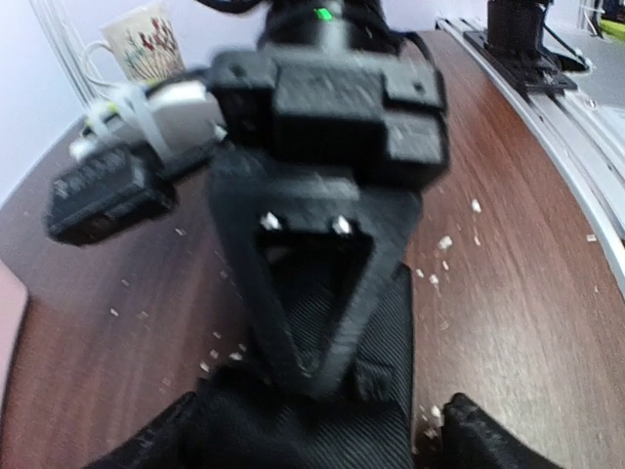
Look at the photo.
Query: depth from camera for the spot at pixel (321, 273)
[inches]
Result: 4.7
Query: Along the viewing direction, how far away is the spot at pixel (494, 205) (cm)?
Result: 16.3
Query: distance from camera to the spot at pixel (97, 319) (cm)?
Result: 16.5
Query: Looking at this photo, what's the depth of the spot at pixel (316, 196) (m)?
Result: 0.094
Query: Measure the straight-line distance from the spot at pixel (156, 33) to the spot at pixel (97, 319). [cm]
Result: 35.1
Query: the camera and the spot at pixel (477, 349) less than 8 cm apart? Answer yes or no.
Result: no
